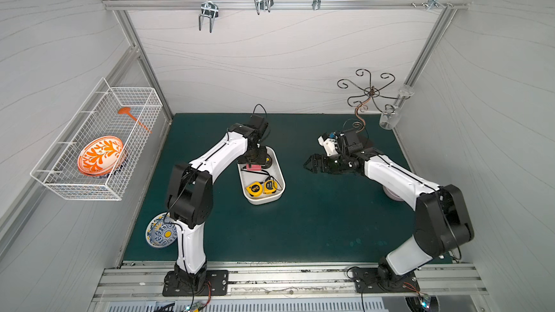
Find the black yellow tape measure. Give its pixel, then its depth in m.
(270, 186), 0.941 m
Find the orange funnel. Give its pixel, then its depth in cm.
(123, 110), 79.6 cm
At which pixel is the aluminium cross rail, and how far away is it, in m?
(110, 2), 0.775 m
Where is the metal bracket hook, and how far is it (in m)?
(434, 1), 0.784 m
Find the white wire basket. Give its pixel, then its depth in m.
(97, 157), 0.643 m
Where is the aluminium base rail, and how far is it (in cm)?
(246, 278), 76.9 cm
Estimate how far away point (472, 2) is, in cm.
79.3
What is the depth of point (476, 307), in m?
0.715
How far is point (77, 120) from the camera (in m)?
0.664
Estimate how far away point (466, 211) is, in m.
0.472
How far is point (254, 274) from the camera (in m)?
0.772
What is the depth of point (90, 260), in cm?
71.1
